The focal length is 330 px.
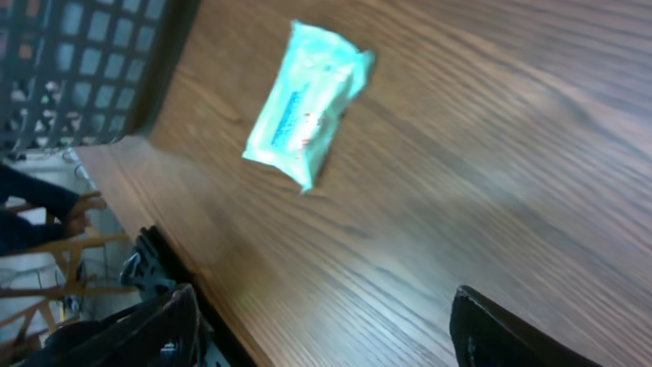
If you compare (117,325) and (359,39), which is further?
(359,39)

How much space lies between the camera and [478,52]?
0.224 metres

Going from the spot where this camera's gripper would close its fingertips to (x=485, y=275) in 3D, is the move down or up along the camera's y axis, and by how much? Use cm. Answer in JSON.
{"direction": "down", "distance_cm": 3.0}

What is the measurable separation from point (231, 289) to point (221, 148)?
6.21 inches

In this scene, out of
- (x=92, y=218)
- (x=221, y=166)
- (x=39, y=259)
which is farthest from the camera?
(x=39, y=259)

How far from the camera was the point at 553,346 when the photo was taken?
0.061 m

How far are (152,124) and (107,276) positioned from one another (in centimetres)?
243.8

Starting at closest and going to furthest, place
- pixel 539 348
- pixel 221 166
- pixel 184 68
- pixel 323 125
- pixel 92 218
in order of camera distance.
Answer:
pixel 539 348 < pixel 323 125 < pixel 221 166 < pixel 184 68 < pixel 92 218

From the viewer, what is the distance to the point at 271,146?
0.282m

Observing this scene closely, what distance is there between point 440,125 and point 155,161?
0.369 metres

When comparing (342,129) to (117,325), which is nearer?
(117,325)

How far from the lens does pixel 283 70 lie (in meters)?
0.274

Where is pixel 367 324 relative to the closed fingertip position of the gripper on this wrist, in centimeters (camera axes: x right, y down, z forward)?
(3.8, 8.6, 18.5)

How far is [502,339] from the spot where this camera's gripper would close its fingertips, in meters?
0.046

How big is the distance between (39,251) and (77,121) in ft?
6.971

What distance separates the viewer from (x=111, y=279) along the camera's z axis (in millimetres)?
2321

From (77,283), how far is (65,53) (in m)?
2.486

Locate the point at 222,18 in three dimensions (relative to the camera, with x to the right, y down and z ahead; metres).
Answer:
(-0.109, -0.177, 0.357)

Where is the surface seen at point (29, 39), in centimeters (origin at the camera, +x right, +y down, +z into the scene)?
(-24.3, -11.8, 27.1)

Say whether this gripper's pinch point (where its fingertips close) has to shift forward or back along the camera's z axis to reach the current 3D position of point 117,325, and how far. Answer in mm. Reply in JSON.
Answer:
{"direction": "back", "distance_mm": 25}

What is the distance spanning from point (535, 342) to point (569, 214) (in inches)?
7.00

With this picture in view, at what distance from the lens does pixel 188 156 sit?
400mm

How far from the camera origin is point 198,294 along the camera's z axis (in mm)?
403

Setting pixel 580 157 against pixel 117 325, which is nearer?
pixel 117 325

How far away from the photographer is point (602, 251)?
7.61 inches

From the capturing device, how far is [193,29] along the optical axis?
38.4cm

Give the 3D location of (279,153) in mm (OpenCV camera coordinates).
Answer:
(-36, -24, 279)
